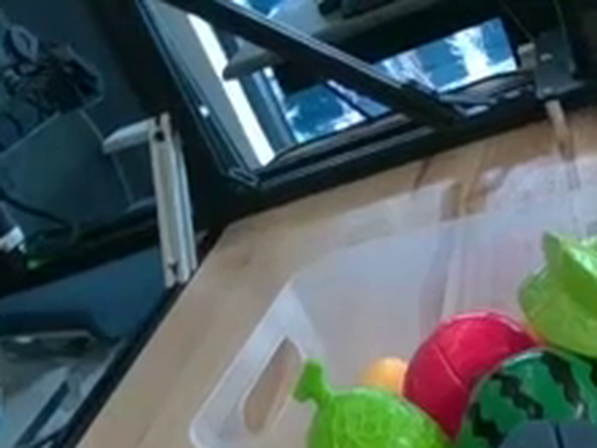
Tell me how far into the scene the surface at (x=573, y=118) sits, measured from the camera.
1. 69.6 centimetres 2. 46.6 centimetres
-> 1.
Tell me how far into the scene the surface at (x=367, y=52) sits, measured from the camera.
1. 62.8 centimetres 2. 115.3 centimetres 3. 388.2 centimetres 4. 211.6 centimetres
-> 2.
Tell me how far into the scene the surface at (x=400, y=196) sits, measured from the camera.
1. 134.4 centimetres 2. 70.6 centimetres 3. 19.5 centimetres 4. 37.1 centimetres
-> 2.
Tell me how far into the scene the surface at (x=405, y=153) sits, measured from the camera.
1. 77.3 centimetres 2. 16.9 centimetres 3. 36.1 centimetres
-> 1.
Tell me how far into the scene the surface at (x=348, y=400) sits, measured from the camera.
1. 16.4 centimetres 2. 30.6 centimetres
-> 2.
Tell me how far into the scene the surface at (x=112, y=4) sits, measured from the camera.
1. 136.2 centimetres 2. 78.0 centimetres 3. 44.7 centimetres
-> 2.
